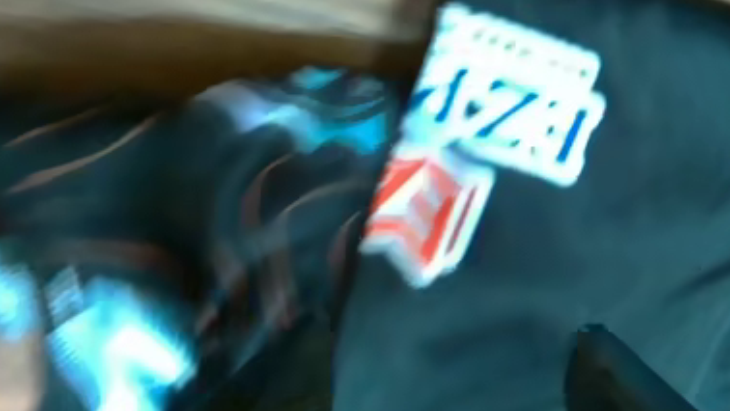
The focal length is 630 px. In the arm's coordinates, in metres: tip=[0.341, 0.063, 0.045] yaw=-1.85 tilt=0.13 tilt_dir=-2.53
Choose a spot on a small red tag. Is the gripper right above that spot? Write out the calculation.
Small red tag: pixel (425, 211)
Spot straight below the gripper: (432, 186)
Gap right in the image ≈ -0.001 m
Gap up in the image ≈ -0.007 m
Image right, in the arm's axes = (cos(yaw), sin(yaw)) = (cos(-1.85), sin(-1.85)) = (-0.276, -0.961)
Image up, in the arm's axes = (-sin(yaw), cos(yaw)) = (0.961, -0.276)
Move = gap right × image right + gap up × image up = -0.001 × (-0.276, -0.961) + (-0.007) × (0.961, -0.276) = (-0.006, 0.003) m
New position = tip + move = (0.341, 0.063) + (-0.006, 0.003) = (0.335, 0.066) m
Distance to move = √((-0.006)² + 0.003²) = 0.007 m
Lined up (within 0.02 m)? 0.007 < 0.02, so yes
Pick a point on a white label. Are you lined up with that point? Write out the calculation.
White label: pixel (512, 95)
Spot straight below the gripper: (432, 186)
Gap right in the image ≈ 0.016 m
Gap up in the image ≈ 0.019 m
Image right, in the arm's axes = (cos(yaw), sin(yaw)) = (cos(-1.85), sin(-1.85)) = (-0.276, -0.961)
Image up, in the arm's axes = (-sin(yaw), cos(yaw)) = (0.961, -0.276)
Move = gap right × image right + gap up × image up = 0.016 × (-0.276, -0.961) + 0.019 × (0.961, -0.276) = (0.014, -0.021) m
New position = tip + move = (0.341, 0.063) + (0.014, -0.021) = (0.355, 0.042) m
Distance to move = √(0.014² + (-0.021)²) = 0.025 m
Lined up (within 0.02 m)? 0.025 ≥ 0.02, so no
